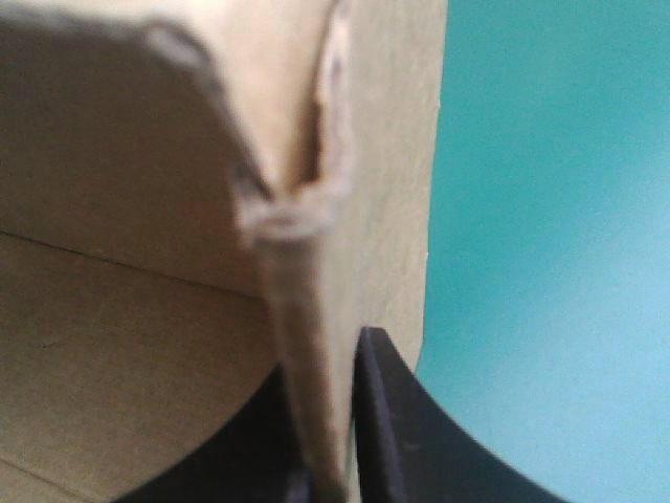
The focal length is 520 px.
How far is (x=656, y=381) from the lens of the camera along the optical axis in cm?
19.8

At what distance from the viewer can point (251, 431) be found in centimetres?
7.6

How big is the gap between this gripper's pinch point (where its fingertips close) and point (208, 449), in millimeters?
54

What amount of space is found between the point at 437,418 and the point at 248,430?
29 mm

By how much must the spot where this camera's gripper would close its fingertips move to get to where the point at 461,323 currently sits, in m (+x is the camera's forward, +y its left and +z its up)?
(0.099, -0.053, -0.009)

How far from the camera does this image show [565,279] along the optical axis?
22.8 cm

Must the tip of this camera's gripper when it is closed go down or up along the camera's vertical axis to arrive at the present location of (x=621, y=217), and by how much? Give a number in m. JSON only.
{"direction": "up", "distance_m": 0.037}

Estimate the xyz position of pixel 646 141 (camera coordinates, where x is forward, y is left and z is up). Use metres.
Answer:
(0.269, -0.161, 0.044)

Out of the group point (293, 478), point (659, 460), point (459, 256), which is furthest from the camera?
point (459, 256)

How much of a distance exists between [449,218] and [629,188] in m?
0.088

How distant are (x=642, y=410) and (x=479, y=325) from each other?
0.211ft

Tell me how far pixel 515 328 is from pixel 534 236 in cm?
4.9

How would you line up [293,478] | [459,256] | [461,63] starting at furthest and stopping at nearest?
[461,63], [459,256], [293,478]

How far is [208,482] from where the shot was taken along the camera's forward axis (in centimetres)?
6.2

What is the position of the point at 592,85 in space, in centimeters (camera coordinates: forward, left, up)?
(29.6, -14.6, 8.0)

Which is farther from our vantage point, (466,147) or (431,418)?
(466,147)

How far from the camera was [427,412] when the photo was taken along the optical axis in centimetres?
8.3

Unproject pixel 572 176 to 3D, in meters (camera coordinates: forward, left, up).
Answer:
(0.261, -0.119, 0.025)

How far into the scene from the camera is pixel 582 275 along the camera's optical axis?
0.228 meters

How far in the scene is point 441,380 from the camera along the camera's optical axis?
20.8cm

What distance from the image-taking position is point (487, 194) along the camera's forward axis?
26.0 cm

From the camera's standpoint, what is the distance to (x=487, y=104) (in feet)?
0.977

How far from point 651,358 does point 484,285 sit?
68mm

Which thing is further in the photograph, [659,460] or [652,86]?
[652,86]

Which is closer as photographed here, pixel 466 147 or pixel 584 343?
pixel 584 343

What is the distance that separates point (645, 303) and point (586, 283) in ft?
0.076

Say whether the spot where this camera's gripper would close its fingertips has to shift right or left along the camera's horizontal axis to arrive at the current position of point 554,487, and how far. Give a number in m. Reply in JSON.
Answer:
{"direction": "right", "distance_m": 0.075}
